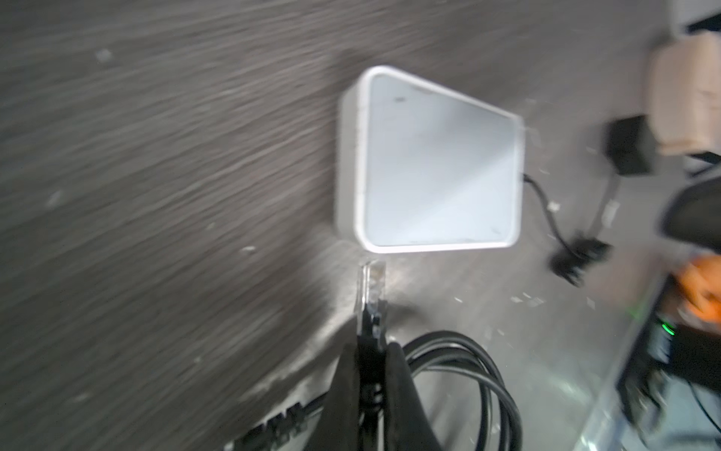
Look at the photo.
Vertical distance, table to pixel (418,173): 2 cm.
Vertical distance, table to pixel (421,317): 0 cm.
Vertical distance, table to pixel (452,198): 2 cm.
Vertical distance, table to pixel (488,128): 2 cm.
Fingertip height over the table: 3 cm.
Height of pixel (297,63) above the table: 0 cm.
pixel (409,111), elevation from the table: 2 cm.
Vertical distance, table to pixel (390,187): 2 cm.
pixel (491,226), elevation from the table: 2 cm.
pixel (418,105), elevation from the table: 2 cm.
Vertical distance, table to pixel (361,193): 2 cm.
